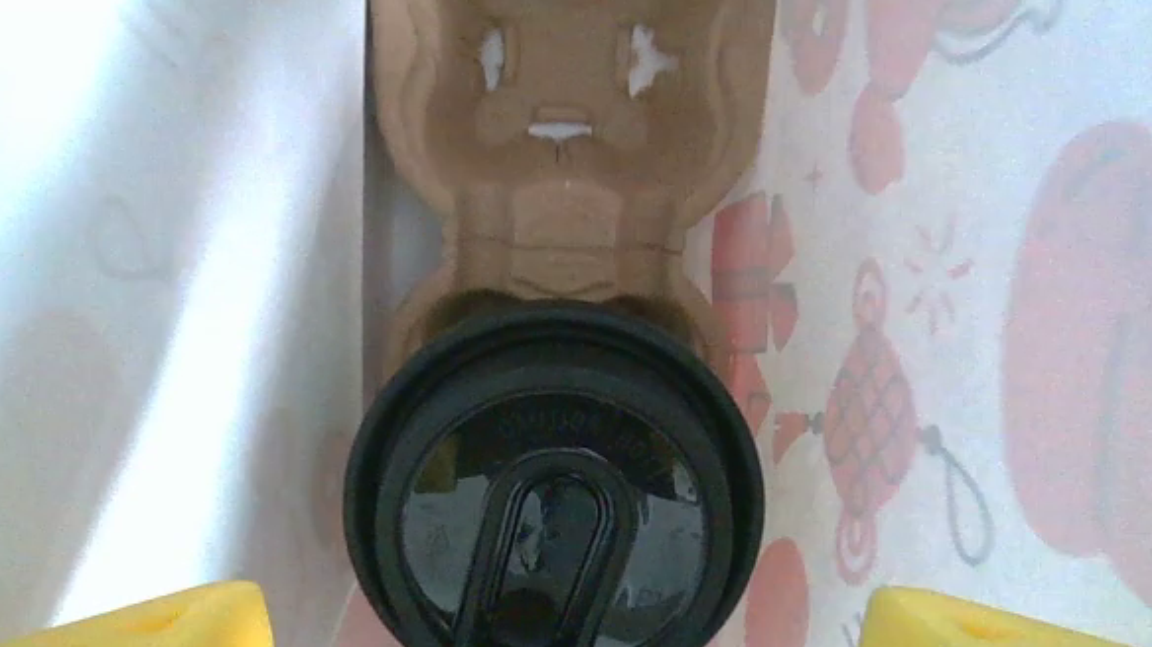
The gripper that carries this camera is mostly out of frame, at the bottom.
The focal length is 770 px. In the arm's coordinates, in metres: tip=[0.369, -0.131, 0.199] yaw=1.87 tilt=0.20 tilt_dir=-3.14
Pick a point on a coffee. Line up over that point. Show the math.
Coffee: pixel (553, 531)
Spot straight below the gripper: (547, 452)
Error right in the picture ≈ 0.001 m
Error up in the picture ≈ -0.017 m
Picture right, in the arm's axes = (cos(yaw), sin(yaw)) = (cos(1.87), sin(1.87)) = (-0.295, 0.956)
Picture up, in the arm's axes = (-sin(yaw), cos(yaw)) = (-0.956, -0.295)
Move = error right × picture right + error up × picture up = 0.001 × (-0.295, 0.956) + (-0.017) × (-0.956, -0.295) = (0.016, 0.006) m
Goal = tip + move = (0.369, -0.131) + (0.016, 0.006) = (0.385, -0.125) m
Length of the move = √(0.016² + 0.006²) = 0.017 m
Lined up before moving (within 0.02 m)? 0.017 < 0.02, so yes
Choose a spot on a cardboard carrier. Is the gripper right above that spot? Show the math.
Cardboard carrier: pixel (573, 89)
Spot straight below the gripper: (547, 452)
Error right in the picture ≈ 0.012 m
Error up in the picture ≈ 0.069 m
Picture right, in the arm's axes = (cos(yaw), sin(yaw)) = (cos(1.87), sin(1.87)) = (-0.295, 0.956)
Picture up, in the arm's axes = (-sin(yaw), cos(yaw)) = (-0.956, -0.295)
Move = error right × picture right + error up × picture up = 0.012 × (-0.295, 0.956) + 0.069 × (-0.956, -0.295) = (-0.070, -0.009) m
Goal = tip + move = (0.369, -0.131) + (-0.070, -0.009) = (0.299, -0.140) m
Length of the move = √((-0.070)² + (-0.009)²) = 0.071 m
Lined up (within 0.02 m)? 0.071 ≥ 0.02, so no
